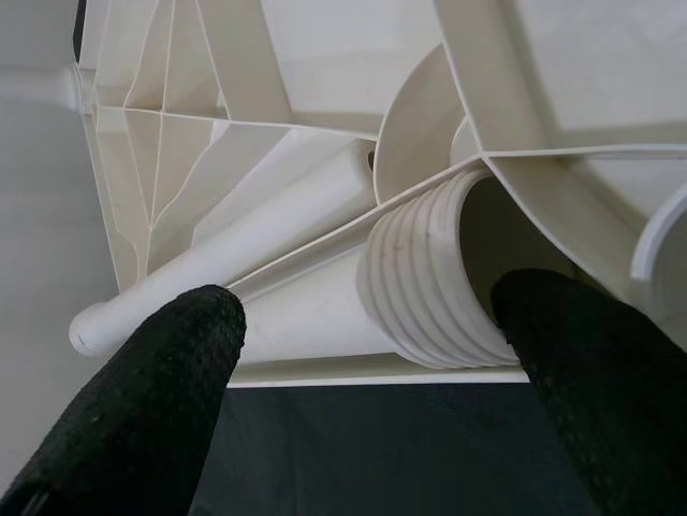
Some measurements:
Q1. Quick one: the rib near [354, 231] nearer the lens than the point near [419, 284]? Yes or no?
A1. no

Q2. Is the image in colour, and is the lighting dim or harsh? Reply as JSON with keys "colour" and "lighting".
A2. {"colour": true, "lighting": "dim"}

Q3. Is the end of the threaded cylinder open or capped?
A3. Open

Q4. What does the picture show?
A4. Two dark gripper fingers reach towards the underside of a white moulded plastic piece with ribs, a smooth tube and a threaded cylinder.

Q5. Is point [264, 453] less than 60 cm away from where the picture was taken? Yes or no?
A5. yes

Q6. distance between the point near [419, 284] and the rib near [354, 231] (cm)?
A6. 3.3

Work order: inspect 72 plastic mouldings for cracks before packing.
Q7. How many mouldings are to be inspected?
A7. The work order calls for 72 plastic mouldings to be inspected.

